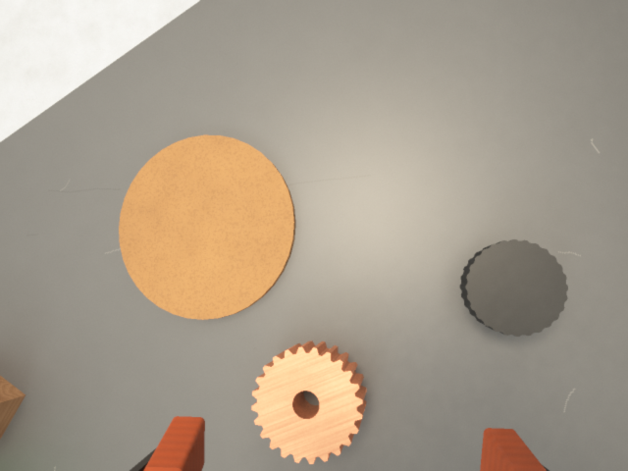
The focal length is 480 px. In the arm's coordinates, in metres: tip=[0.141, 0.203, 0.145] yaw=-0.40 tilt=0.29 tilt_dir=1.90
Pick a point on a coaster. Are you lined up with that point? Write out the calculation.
Coaster: at (207, 227)
Going straight down, the gripper lands at: (373, 364)
Offset right in the image ≈ -0.083 m
Offset up in the image ≈ 0.061 m
Image right, in the arm's axes = (cos(yaw), sin(yaw)) = (cos(-0.40), sin(-0.40)) = (0.921, -0.389)
Image up, in the arm's axes = (-sin(yaw), cos(yaw)) = (0.389, 0.921)
Move = offset right * image right + offset up * image up = -0.083 * (0.921, -0.389) + 0.061 * (0.389, 0.921) = (-0.053, 0.088) m
Target = tip + move = (0.141, 0.203) + (-0.053, 0.088) = (0.088, 0.291) m
Distance to move = sqrt((-0.053)^2 + 0.088^2) = 0.103 m
Lined up (within 0.02 m)? 0.103 >= 0.02, so no
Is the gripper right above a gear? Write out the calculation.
Gear: at (300, 416)
Going straight down, the gripper lands at: (373, 364)
Offset right in the image ≈ -0.028 m
Offset up in the image ≈ -0.021 m
Image right, in the arm's axes = (cos(yaw), sin(yaw)) = (cos(-0.40), sin(-0.40)) = (0.921, -0.389)
Image up, in the arm's axes = (-sin(yaw), cos(yaw)) = (0.389, 0.921)
Move = offset right * image right + offset up * image up = -0.028 * (0.921, -0.389) + (-0.021) * (0.389, 0.921) = (-0.034, -0.008) m
Target = tip + move = (0.141, 0.203) + (-0.034, -0.008) = (0.107, 0.195) m
Distance to move = sqrt((-0.034)^2 + (-0.008)^2) = 0.035 m
Lined up (within 0.02 m)? 0.035 >= 0.02, so no
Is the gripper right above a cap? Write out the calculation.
Cap: at (514, 287)
Going straight down, the gripper lands at: (373, 364)
Offset right in the image ≈ 0.057 m
Offset up in the image ≈ 0.038 m
Image right, in the arm's axes = (cos(yaw), sin(yaw)) = (cos(-0.40), sin(-0.40)) = (0.921, -0.389)
Image up, in the arm's axes = (-sin(yaw), cos(yaw)) = (0.389, 0.921)
Move = offset right * image right + offset up * image up = 0.057 * (0.921, -0.389) + 0.038 * (0.389, 0.921) = (0.067, 0.013) m
Target = tip + move = (0.141, 0.203) + (0.067, 0.013) = (0.208, 0.216) m
Distance to move = sqrt(0.067^2 + 0.013^2) = 0.068 m
Lined up (within 0.02 m)? 0.068 >= 0.02, so no
